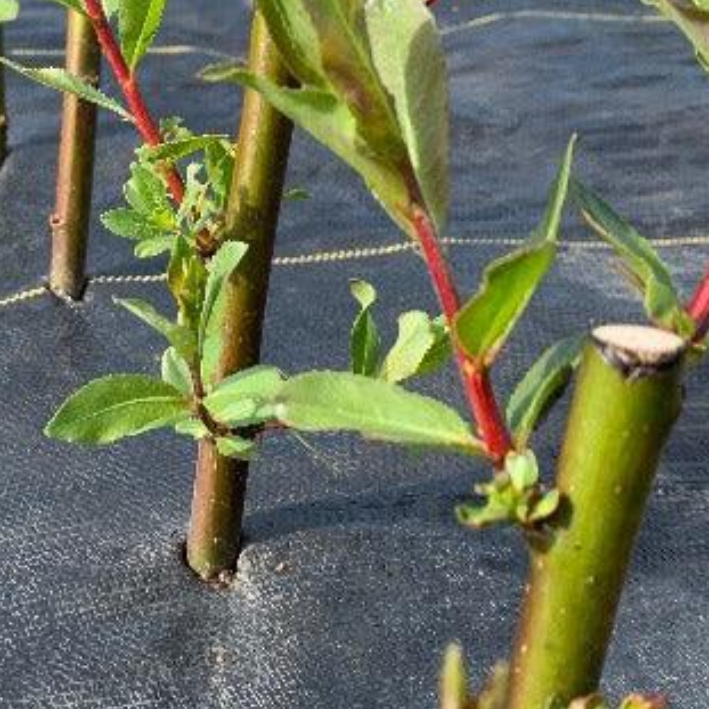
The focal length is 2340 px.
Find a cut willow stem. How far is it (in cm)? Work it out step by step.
Position in the image: (240, 302)
Opposite edges: (208, 575), (258, 14)
Apparent size = sqrt((258 - 208)^2 + (575 - 14)^2) = 563 px
Real size ≈ 21.2 cm
Depth = focal length * real size / apparent size = 2340 * 21.2 / 563 = 88.1 cm
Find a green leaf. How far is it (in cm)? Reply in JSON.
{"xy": [413, 85], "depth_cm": 59.3}
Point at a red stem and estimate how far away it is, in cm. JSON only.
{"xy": [94, 12], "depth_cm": 82.5}
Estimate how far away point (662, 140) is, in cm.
161.3
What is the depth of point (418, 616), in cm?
94.8
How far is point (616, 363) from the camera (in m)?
0.58
